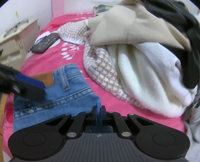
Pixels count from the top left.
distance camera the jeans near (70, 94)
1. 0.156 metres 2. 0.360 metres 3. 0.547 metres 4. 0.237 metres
1
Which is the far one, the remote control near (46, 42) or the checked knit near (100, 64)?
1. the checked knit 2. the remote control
2
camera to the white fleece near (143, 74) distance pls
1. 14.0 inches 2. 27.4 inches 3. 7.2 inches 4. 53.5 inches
3
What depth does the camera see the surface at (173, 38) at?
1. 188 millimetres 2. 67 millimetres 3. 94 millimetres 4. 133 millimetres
4
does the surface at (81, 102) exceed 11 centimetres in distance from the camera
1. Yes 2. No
1
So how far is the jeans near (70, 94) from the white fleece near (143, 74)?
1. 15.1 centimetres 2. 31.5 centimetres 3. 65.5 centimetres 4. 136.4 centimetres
1
